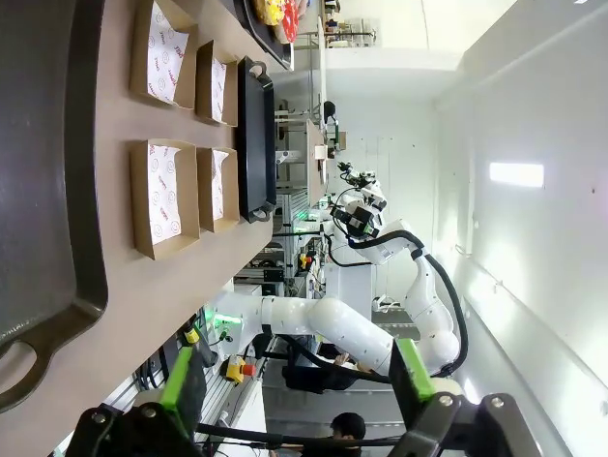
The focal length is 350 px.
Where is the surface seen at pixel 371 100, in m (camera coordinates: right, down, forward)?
(0.953, -1.806, 4.645)

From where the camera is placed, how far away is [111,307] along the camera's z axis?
339 millimetres

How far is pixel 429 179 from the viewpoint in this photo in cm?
477.9

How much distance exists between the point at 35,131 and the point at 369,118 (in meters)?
4.848

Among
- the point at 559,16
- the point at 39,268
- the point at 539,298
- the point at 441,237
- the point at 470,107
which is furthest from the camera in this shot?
the point at 441,237

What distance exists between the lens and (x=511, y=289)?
2845 millimetres

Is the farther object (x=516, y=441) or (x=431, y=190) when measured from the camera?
(x=431, y=190)

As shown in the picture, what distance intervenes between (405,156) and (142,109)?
4744mm

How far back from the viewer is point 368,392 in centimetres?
376.8

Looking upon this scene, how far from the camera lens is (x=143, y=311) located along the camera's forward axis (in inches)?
15.92

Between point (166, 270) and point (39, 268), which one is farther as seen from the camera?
point (166, 270)

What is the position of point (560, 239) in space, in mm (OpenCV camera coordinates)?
(1949, 77, 2158)

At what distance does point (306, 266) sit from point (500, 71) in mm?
2753

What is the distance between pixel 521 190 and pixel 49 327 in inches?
132.38

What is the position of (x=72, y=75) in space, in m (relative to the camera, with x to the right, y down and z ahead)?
(-0.215, -0.143, 0.252)

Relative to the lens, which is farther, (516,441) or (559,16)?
(559,16)

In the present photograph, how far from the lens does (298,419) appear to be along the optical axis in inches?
140.34

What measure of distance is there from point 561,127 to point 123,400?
2.994m

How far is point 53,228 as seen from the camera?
25.3 centimetres

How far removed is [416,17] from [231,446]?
4.820m

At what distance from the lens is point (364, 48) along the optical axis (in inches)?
157.66

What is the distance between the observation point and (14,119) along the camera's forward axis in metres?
0.198

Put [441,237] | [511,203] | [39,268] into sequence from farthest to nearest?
1. [441,237]
2. [511,203]
3. [39,268]
